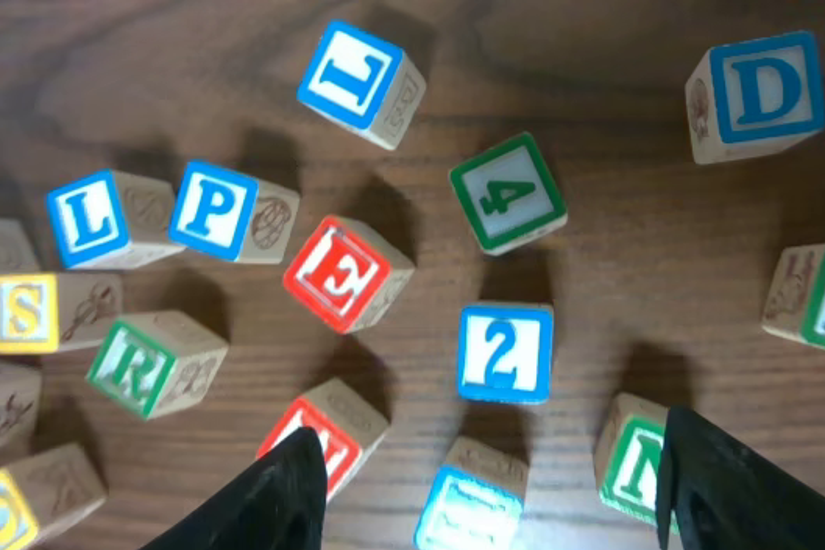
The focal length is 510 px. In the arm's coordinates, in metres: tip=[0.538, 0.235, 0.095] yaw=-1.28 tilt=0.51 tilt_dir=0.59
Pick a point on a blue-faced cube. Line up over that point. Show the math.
Blue-faced cube: pixel (506, 329)
Spot straight below the gripper: (513, 398)
Offset right in the image ≈ -0.003 m
Offset up in the image ≈ 0.022 m
Image right, in the arm's axes = (cos(yaw), sin(yaw)) = (cos(-1.28), sin(-1.28)) = (0.287, -0.958)
Image up, in the arm's axes = (-sin(yaw), cos(yaw)) = (0.958, 0.287)
Move = offset right × image right + offset up × image up = -0.003 × (0.287, -0.958) + 0.022 × (0.958, 0.287) = (0.020, 0.009) m
Goal = tip + move = (0.538, 0.235) + (0.020, 0.009) = (0.558, 0.244) m
Distance to move = √(0.020² + 0.009²) = 0.022 m
Lined up before moving (within 0.02 m)? 0.022 ≥ 0.02, so no
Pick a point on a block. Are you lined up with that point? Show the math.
Block: pixel (364, 80)
Spot straight below the gripper: (513, 398)
Offset right in the image ≈ -0.051 m
Offset up in the image ≈ 0.105 m
Image right, in the arm's axes = (cos(yaw), sin(yaw)) = (cos(-1.28), sin(-1.28)) = (0.287, -0.958)
Image up, in the arm's axes = (-sin(yaw), cos(yaw)) = (0.958, 0.287)
Move = offset right × image right + offset up × image up = -0.051 × (0.287, -0.958) + 0.105 × (0.958, 0.287) = (0.086, 0.079) m
Goal = tip + move = (0.538, 0.235) + (0.086, 0.079) = (0.624, 0.314) m
Distance to move = √(0.086² + 0.079²) = 0.117 m
Lined up (within 0.02 m)? 0.117 ≥ 0.02, so no
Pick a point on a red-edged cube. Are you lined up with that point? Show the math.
Red-edged cube: pixel (350, 271)
Spot straight below the gripper: (513, 398)
Offset right in the image ≈ -0.056 m
Offset up in the image ≈ 0.041 m
Image right, in the arm's axes = (cos(yaw), sin(yaw)) = (cos(-1.28), sin(-1.28)) = (0.287, -0.958)
Image up, in the arm's axes = (-sin(yaw), cos(yaw)) = (0.958, 0.287)
Move = offset right × image right + offset up × image up = -0.056 × (0.287, -0.958) + 0.041 × (0.958, 0.287) = (0.023, 0.065) m
Goal = tip + move = (0.538, 0.235) + (0.023, 0.065) = (0.561, 0.300) m
Distance to move = √(0.023² + 0.065²) = 0.069 m
Lined up (within 0.02 m)? 0.069 ≥ 0.02, so no
